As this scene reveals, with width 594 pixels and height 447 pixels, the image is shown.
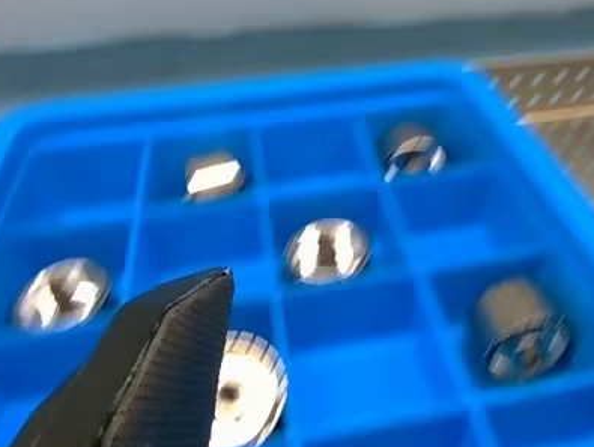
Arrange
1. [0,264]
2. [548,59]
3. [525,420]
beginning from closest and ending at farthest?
[525,420], [0,264], [548,59]

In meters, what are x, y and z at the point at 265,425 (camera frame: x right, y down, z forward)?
(-0.009, 0.060, 0.183)

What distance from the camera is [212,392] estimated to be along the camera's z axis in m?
0.09

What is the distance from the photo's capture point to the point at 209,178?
26.8 cm

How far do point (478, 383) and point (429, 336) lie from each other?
1.03 inches

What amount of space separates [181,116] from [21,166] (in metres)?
0.07

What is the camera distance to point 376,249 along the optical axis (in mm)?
258

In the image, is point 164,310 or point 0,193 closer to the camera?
point 164,310

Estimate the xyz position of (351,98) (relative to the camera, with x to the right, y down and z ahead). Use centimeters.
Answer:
(2.7, -6.2, 28.9)

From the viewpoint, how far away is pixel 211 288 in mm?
94

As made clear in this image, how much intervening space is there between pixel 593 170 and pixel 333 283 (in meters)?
0.21

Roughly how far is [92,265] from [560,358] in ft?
0.60

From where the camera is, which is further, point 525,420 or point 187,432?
point 525,420

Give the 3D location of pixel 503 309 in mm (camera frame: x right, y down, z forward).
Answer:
(73, 30, 204)

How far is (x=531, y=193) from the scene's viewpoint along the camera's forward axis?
0.23 metres

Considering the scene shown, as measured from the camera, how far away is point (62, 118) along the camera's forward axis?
273 millimetres

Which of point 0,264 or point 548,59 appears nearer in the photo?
point 0,264

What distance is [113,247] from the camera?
0.25 m

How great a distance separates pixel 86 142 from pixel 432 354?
6.94 inches

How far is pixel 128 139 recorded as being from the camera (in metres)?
0.28

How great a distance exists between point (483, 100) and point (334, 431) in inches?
6.78

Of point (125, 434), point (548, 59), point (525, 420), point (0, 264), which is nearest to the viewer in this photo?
point (125, 434)

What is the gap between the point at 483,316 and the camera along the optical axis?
8.23 inches
